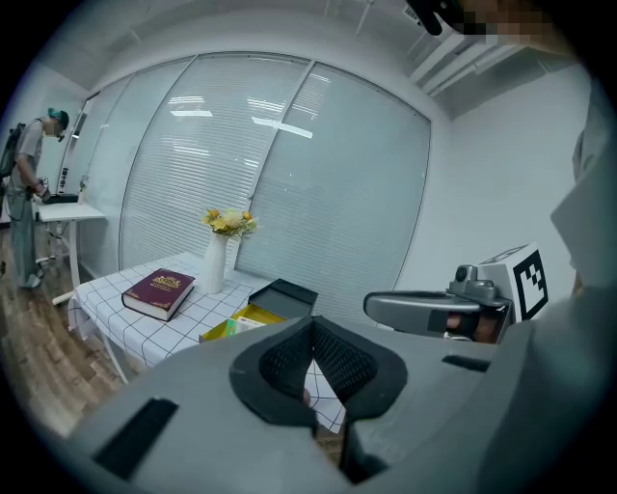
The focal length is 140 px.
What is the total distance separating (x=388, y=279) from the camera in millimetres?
938

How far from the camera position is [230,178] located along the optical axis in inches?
29.57

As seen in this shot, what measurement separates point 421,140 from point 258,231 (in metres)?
1.426

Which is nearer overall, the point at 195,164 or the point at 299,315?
the point at 299,315

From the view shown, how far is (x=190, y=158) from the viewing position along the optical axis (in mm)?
699

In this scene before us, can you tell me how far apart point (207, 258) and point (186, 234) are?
49.1 cm

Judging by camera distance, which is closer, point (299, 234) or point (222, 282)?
point (222, 282)

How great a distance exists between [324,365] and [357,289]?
91.4 cm

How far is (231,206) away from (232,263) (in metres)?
0.333

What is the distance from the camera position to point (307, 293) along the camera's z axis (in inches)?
24.47

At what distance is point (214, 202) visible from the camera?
2.477ft

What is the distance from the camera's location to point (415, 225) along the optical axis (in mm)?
915

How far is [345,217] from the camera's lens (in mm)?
855

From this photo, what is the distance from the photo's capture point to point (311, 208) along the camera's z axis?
2.717 ft

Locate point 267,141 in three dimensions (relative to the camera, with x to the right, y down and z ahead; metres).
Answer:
(-0.251, -0.627, 0.741)

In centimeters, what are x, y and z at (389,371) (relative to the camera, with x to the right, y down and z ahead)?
(3.0, 4.7, 4.0)
